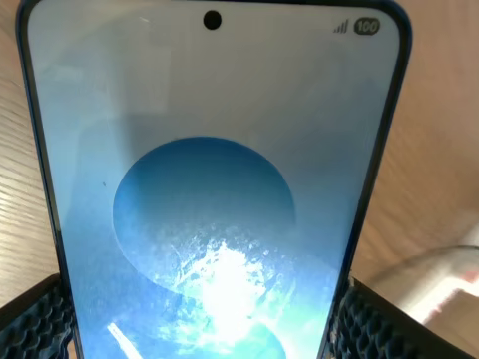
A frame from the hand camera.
The move that takes the tool tip to the phone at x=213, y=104, in its own frame, is 0 inches right, 2 inches up and 0 inches back.
